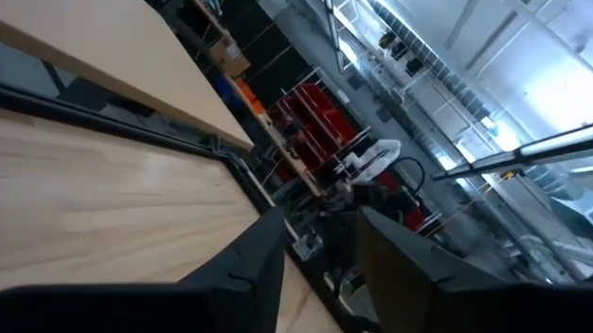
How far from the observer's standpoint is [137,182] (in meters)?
0.430

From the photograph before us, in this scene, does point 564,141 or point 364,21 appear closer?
point 564,141

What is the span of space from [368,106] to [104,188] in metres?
4.634

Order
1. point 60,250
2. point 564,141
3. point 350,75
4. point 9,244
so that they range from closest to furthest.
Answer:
point 9,244 < point 60,250 < point 564,141 < point 350,75

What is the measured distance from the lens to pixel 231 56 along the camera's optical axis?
290.5cm

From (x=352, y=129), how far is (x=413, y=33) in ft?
4.491

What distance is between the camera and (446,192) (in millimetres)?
4623

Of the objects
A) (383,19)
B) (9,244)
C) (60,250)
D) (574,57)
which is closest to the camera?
(9,244)

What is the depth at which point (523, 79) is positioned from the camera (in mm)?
2872

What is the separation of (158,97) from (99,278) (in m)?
0.420

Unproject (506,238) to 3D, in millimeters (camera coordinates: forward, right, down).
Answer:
(4294, 2975, 1028)

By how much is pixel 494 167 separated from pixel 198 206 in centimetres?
357.4

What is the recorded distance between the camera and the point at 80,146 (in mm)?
379

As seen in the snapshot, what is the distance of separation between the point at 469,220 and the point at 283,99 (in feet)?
10.660

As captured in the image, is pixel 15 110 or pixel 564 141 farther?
pixel 564 141

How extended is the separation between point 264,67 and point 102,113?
13.044 ft

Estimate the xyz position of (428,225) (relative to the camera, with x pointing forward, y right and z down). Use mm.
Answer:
(4523, 1960, 878)

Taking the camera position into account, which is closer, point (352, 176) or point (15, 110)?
point (15, 110)

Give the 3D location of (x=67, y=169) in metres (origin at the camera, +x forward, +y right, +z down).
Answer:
(0.334, -0.252, 0.004)

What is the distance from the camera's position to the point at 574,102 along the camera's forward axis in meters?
2.567

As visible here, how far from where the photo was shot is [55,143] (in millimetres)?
347

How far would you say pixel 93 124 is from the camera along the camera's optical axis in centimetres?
41.9

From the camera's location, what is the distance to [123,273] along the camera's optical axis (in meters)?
0.304
